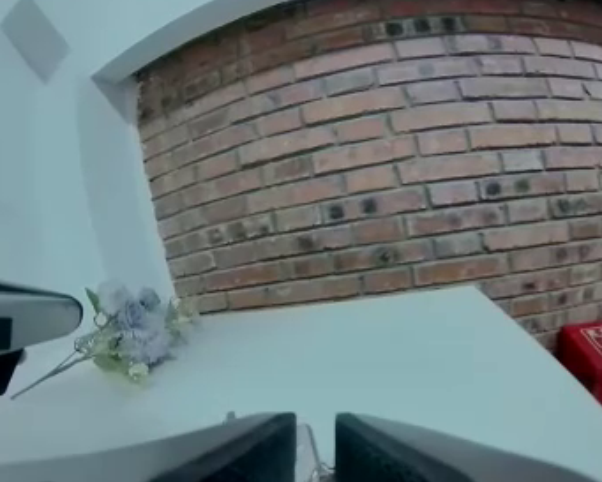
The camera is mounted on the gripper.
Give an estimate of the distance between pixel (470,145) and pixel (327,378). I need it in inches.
about 23.1 in
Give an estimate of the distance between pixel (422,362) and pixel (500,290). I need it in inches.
about 19.5 in
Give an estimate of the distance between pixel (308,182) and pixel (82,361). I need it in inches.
about 22.1 in
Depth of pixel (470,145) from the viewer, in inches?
about 21.0 in
